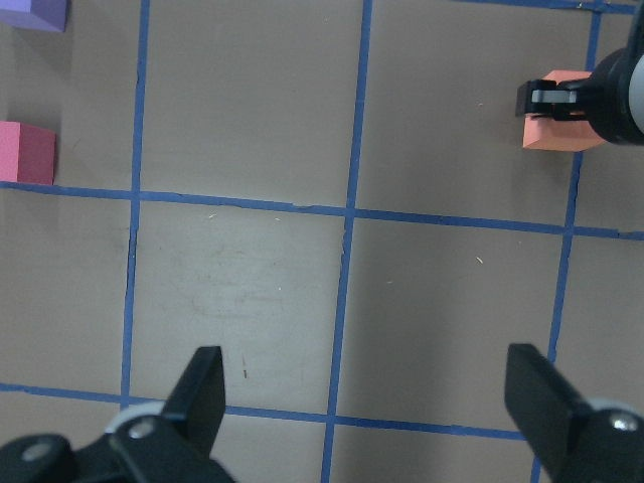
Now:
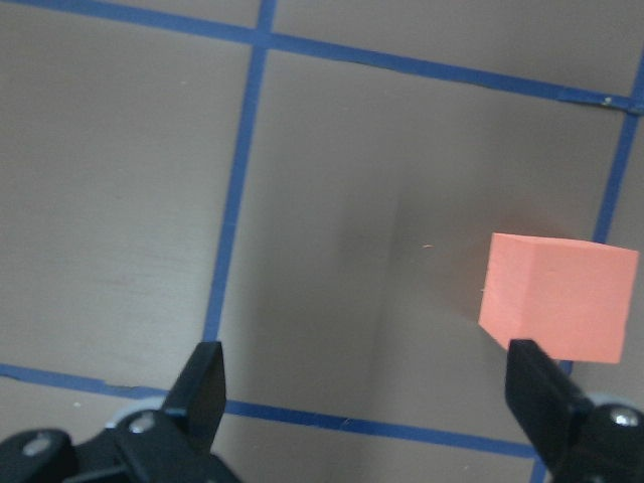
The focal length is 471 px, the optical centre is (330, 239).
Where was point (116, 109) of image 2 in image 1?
[291, 38]
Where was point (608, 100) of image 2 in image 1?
[580, 5]
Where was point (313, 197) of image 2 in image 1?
[409, 80]
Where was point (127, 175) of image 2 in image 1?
[299, 77]
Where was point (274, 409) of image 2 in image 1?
[394, 212]
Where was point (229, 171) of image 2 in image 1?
[359, 69]
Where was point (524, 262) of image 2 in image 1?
hidden
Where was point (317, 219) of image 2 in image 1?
[412, 93]
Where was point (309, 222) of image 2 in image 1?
[408, 95]
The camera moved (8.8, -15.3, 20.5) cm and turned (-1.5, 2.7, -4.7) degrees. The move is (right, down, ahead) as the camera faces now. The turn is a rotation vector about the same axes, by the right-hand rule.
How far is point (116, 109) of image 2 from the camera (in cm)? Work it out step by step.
Match in image 1: (291, 38)
Lens distortion: small
Corrected for the turn = (291, 38) rotated by (1.5, -2.7, 4.7) degrees = (285, 19)
Shift in x = 285 - 116 = 169 px
Pixels from centre = 285 - 330 = -45 px
Depth = (focal length · move right - pixels from centre · move ahead) / shift = (471 · 8.8 - (-45) · 20.5) / 169 = (4144.8 - (-922.5)) / 169 = 5067.3 / 169 = 30.0 cm
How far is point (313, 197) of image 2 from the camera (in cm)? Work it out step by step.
Match in image 1: (409, 80)
Lens distortion: small
Corrected for the turn = (409, 80) rotated by (1.5, -2.7, 4.7) degrees = (400, 74)
Shift in y = 74 - 197 = -123 px
Pixels from centre = 74 - 239 = -165 px
Depth = (focal length · move down - pixels from centre · move ahead) / shift = (471 · (-15.3) - (-165) · 20.5) / (-123) = (-7206.3 - (-3382.5)) / (-123) = -3823.8 / (-123) = 31.1 cm
